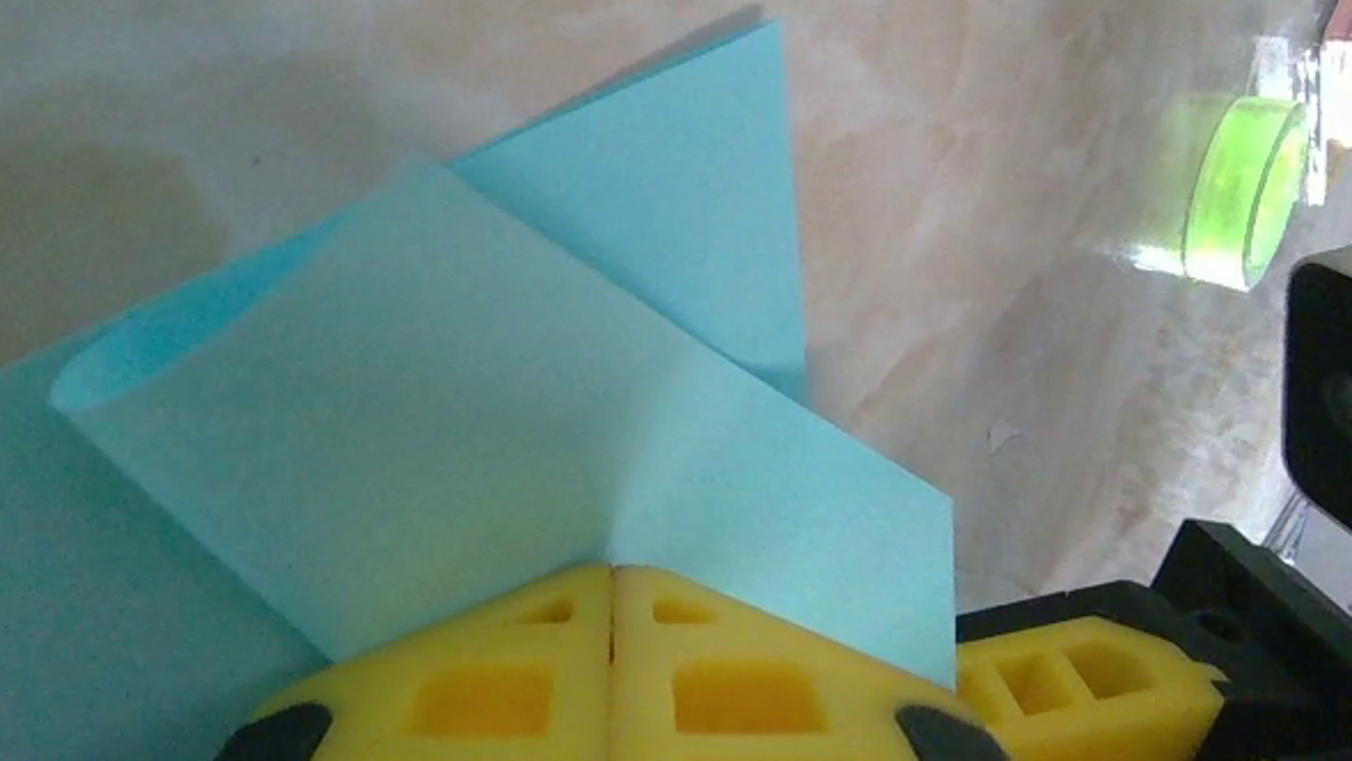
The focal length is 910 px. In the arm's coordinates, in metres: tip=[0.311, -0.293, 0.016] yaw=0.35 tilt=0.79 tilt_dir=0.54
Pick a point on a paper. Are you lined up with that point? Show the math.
Paper: at (443, 418)
Where the gripper would land if lowered vertically: (599, 603)
Offset right in the picture: about -0.019 m
Offset up in the picture: about 0.028 m
Picture right, in the arm's axes = (cos(yaw), sin(yaw)) = (cos(0.35), sin(0.35)) = (0.939, 0.343)
Picture up, in the arm's axes = (-sin(yaw), cos(yaw)) = (-0.343, 0.939)
Move = offset right * picture right + offset up * picture up = -0.019 * (0.939, 0.343) + 0.028 * (-0.343, 0.939) = (-0.027, 0.020) m
Target = tip + move = (0.311, -0.293) + (-0.027, 0.020) = (0.284, -0.273) m
Length of the move = sqrt((-0.027)^2 + 0.020^2) = 0.034 m
Lined up (within 0.02 m)? 0.034 >= 0.02, so no
